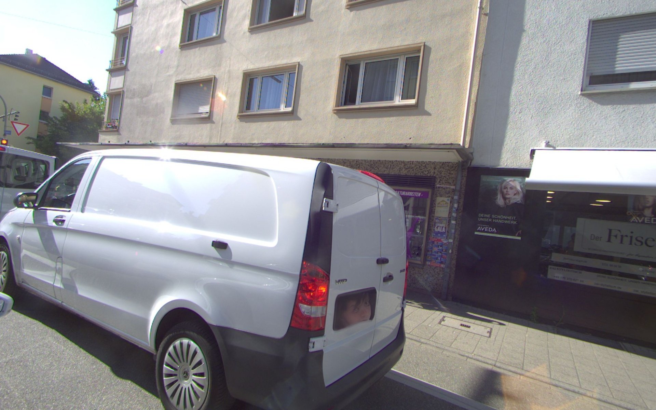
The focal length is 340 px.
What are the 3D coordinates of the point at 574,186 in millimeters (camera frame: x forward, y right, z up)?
(4695, 3407, 372)

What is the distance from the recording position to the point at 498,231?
6.80 metres

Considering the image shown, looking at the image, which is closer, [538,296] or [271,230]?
[271,230]

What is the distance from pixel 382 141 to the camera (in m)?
8.30

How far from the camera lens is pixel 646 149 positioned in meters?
5.75

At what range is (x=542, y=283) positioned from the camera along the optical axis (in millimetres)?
6338

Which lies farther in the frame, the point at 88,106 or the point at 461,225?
the point at 88,106

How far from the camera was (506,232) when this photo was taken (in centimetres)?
674

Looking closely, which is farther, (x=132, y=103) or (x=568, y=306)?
(x=132, y=103)

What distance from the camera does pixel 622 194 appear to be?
4.45 m

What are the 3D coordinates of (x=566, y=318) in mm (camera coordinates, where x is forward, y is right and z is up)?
(6096, 4296, -1810)

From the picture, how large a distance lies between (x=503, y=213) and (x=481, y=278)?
4.41 feet

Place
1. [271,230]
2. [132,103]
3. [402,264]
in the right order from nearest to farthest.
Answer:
[271,230] → [402,264] → [132,103]

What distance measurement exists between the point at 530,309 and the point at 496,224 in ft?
5.40

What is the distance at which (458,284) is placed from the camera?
23.2ft

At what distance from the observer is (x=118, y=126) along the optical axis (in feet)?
48.9

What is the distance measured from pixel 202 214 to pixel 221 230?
0.25 metres

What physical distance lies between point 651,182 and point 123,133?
55.8 feet

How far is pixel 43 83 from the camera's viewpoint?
126 feet

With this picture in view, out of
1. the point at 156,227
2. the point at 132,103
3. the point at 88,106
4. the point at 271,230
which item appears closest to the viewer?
the point at 271,230

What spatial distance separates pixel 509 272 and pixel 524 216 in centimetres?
110

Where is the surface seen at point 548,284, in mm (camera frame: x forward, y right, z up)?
(6296, 4091, -1259)

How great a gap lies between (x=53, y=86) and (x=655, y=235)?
52367 millimetres
